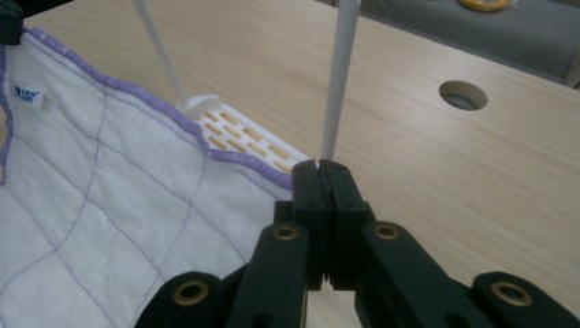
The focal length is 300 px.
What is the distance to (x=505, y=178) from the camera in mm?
249

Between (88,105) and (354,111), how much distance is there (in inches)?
8.92

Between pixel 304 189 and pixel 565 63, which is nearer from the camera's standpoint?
pixel 304 189

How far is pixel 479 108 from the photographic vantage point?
311mm

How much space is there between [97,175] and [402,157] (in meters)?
0.242

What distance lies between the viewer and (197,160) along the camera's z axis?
0.169 meters

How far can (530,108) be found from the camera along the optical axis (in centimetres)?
30.1

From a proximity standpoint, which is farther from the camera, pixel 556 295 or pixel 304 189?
pixel 556 295

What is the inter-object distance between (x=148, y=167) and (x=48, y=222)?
0.113 meters

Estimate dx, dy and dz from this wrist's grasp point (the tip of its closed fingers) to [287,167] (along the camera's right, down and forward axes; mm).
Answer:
(-10, -4, 132)

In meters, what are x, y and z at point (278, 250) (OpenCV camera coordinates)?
(-0.002, 0.019, 0.064)

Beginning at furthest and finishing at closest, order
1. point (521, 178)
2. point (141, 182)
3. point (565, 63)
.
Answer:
point (565, 63) → point (521, 178) → point (141, 182)

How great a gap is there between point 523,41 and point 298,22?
1.630 metres

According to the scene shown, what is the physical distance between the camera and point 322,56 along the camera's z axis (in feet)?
1.184

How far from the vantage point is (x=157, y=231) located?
0.185 meters

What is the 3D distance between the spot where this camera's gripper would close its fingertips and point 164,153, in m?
0.108

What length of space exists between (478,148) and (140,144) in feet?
0.915

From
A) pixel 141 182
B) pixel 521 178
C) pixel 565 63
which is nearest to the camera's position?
pixel 141 182

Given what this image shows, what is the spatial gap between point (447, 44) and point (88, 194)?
1.671 meters

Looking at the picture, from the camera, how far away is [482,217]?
0.227 meters

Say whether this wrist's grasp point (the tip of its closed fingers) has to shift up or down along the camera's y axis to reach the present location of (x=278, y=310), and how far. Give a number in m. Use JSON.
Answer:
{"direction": "down", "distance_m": 0.018}

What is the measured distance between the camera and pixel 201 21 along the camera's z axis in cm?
41.6

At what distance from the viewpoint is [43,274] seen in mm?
206

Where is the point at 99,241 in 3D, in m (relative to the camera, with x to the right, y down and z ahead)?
(-0.136, 0.055, 0.210)

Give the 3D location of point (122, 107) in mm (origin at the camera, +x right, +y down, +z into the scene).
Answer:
(-107, -36, 189)

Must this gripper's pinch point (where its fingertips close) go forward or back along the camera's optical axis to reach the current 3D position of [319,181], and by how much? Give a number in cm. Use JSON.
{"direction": "back", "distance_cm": 1.9}

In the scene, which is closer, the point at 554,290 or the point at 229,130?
the point at 554,290
